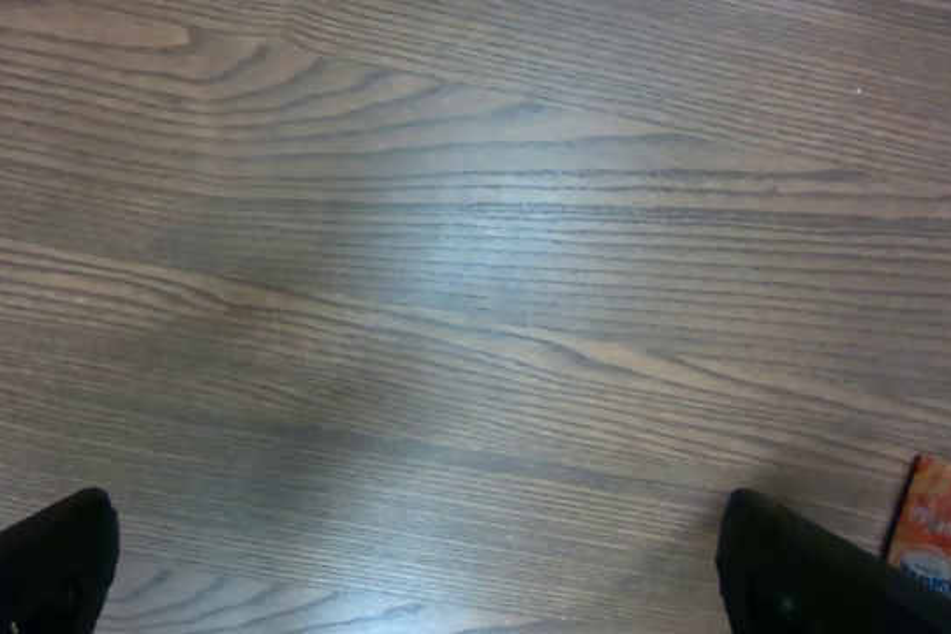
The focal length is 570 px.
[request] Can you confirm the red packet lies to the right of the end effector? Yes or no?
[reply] Yes.
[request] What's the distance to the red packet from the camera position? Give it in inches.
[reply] 12.3
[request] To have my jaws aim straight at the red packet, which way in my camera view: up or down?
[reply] down
